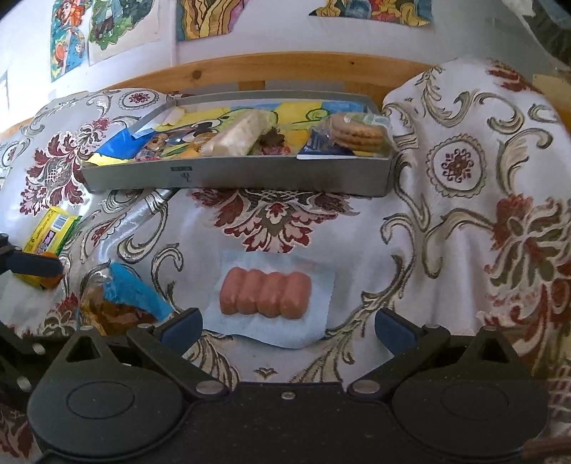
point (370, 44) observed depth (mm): 380
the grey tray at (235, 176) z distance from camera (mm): 222
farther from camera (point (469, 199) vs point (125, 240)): point (125, 240)
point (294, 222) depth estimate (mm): 196
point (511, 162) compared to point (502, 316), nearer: point (502, 316)
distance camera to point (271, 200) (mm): 215
